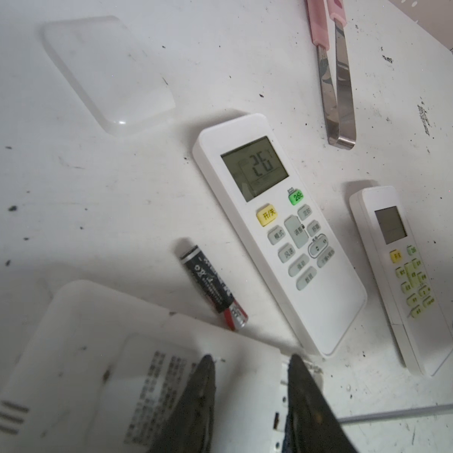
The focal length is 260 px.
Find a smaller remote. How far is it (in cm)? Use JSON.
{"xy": [402, 275], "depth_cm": 18.6}
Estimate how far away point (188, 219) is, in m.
0.130
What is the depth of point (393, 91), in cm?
32.3
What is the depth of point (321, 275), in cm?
14.6
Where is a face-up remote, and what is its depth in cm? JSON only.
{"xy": [276, 231], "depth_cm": 13.6}
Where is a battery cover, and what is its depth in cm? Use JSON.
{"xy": [108, 74], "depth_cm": 11.7}
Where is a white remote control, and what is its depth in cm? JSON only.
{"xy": [278, 254], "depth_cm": 13.4}
